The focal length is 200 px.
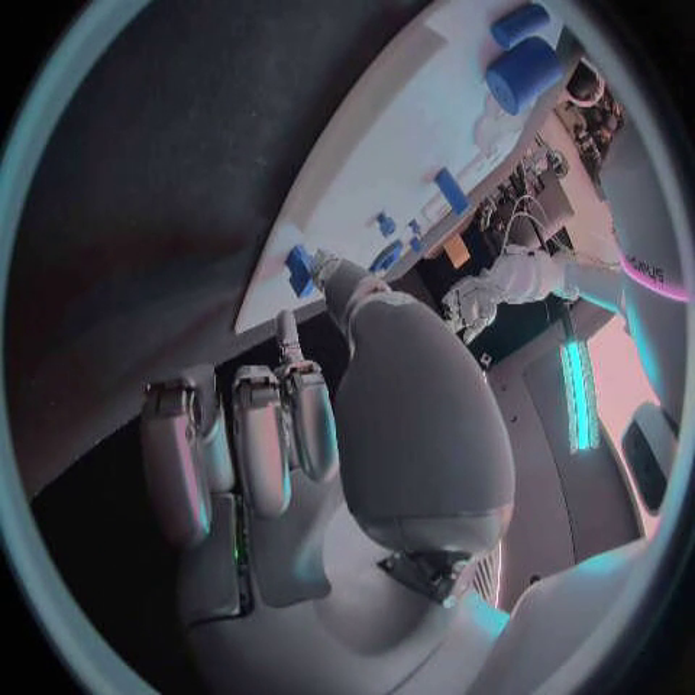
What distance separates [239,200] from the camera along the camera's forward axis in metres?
0.079

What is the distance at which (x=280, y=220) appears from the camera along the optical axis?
0.345 feet

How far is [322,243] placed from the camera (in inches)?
5.62

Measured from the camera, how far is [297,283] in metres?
0.134

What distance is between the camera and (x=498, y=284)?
1.073ft
